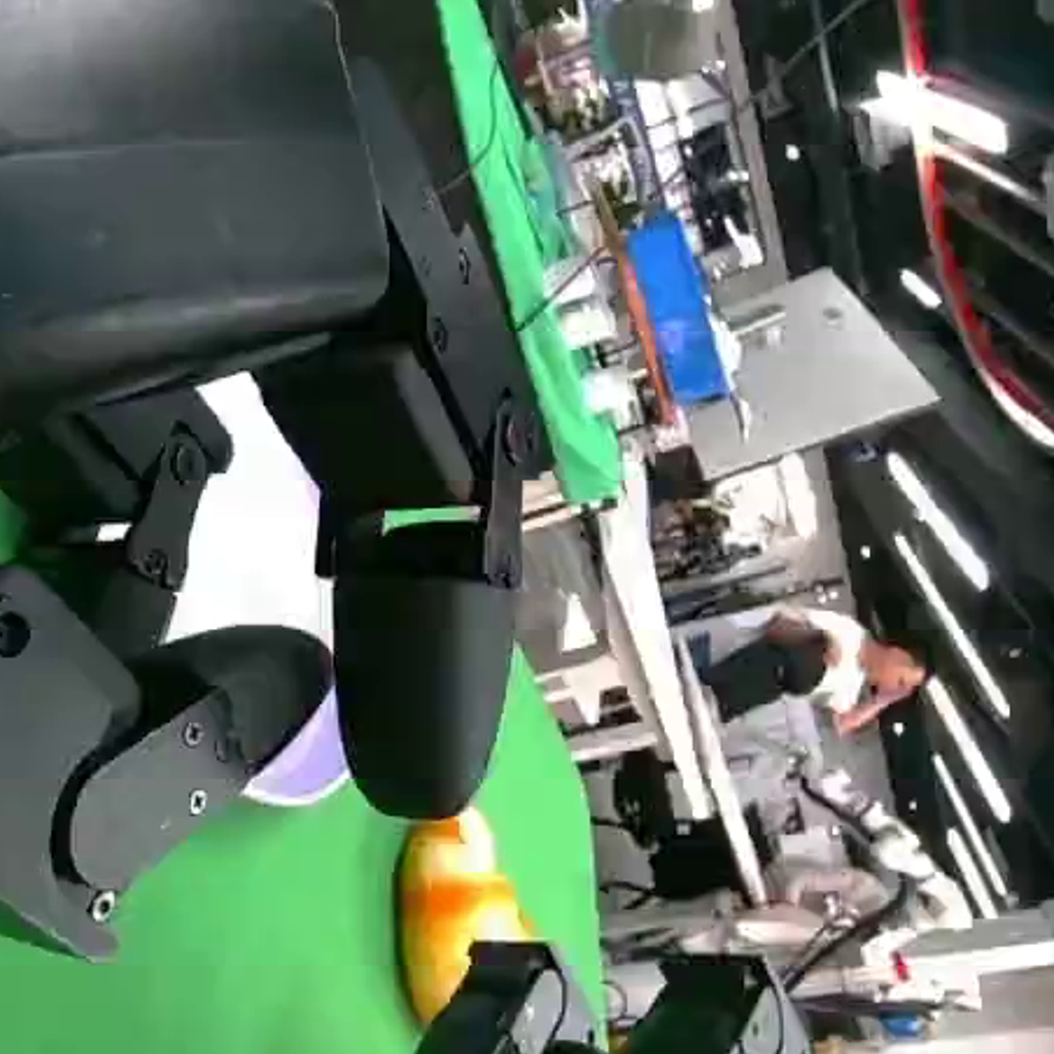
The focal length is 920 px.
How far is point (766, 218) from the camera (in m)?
5.798
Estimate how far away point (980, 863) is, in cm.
502.1
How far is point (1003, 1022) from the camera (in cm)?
465.0
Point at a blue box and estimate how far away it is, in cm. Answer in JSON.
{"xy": [675, 311], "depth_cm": 117.2}
